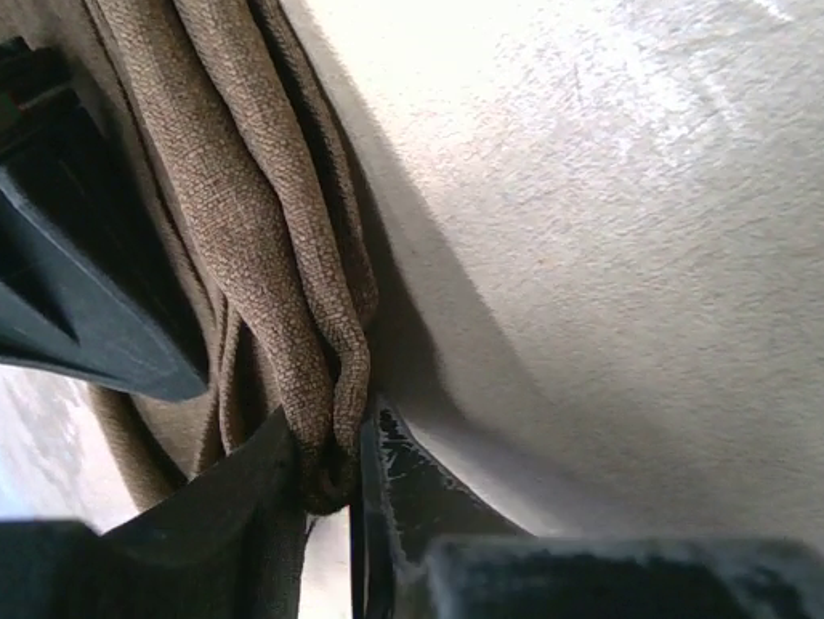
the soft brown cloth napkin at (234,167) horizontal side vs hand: Left.
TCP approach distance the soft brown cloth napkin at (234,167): 0.9 inches.
